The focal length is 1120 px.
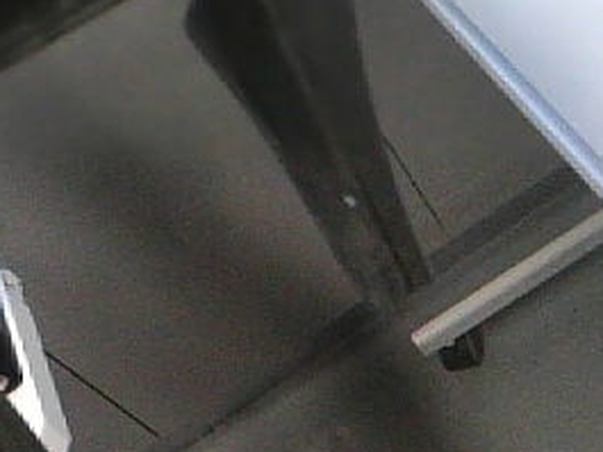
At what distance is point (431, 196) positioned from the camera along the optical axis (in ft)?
3.971

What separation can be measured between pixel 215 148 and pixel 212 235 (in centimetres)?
11.6

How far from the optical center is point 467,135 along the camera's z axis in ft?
3.818

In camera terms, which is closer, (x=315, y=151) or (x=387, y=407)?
(x=315, y=151)

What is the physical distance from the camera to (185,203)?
1.073m

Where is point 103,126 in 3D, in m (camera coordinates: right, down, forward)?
(-0.173, -0.088, 0.972)

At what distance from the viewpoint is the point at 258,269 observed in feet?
3.891

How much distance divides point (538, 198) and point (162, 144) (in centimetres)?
47.0

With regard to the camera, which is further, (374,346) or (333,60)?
(374,346)

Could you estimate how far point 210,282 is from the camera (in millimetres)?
1171

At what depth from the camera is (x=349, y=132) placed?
194mm

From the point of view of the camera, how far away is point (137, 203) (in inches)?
41.31

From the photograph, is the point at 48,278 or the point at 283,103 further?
the point at 48,278

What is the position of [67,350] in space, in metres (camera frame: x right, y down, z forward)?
(-0.245, 0.131, 1.155)

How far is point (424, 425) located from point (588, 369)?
0.622 feet

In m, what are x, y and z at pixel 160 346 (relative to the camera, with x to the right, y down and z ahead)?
(-0.154, 0.132, 1.211)

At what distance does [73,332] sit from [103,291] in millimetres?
60

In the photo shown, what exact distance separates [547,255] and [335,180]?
1098 millimetres

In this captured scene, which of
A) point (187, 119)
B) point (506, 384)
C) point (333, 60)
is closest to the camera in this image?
point (333, 60)

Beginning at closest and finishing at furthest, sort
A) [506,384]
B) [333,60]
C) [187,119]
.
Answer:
[333,60], [187,119], [506,384]

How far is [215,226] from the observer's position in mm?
1113

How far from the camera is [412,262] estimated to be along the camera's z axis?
20.0 cm
